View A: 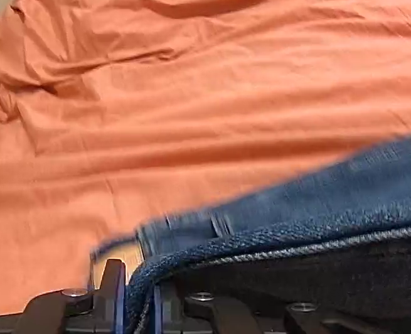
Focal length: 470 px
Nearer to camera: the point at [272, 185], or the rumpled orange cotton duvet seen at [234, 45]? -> point at [272, 185]
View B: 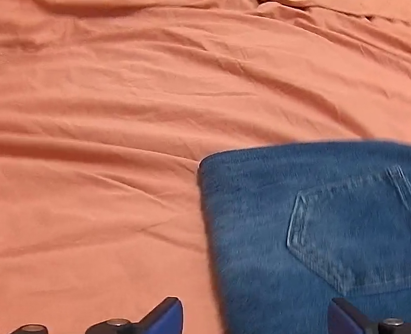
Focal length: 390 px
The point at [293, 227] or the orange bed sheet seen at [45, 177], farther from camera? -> orange bed sheet seen at [45, 177]
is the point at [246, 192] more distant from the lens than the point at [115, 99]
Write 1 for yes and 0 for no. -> 0
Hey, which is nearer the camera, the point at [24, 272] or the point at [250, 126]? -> point at [24, 272]
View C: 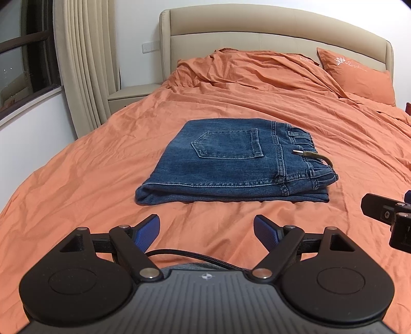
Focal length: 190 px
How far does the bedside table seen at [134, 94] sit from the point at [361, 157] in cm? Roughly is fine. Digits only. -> 139
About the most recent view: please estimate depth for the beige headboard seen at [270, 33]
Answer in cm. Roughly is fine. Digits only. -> 101
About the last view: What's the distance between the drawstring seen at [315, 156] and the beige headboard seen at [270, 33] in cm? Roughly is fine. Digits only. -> 118
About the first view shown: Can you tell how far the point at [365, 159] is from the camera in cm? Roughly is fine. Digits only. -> 41
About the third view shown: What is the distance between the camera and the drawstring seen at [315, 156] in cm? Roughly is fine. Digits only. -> 33
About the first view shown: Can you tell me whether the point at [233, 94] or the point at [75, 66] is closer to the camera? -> point at [233, 94]
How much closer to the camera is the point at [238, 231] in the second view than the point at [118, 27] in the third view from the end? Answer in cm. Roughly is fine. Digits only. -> 46
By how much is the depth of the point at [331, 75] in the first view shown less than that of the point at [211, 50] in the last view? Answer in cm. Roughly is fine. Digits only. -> 58
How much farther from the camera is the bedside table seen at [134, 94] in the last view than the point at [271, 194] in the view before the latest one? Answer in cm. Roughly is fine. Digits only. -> 90
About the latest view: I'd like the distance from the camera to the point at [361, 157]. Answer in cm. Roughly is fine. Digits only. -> 38
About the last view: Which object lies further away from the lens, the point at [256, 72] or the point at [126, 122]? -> point at [256, 72]
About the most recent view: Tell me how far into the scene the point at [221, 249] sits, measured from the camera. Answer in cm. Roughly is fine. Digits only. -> 23
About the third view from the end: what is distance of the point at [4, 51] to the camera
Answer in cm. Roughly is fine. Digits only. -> 88
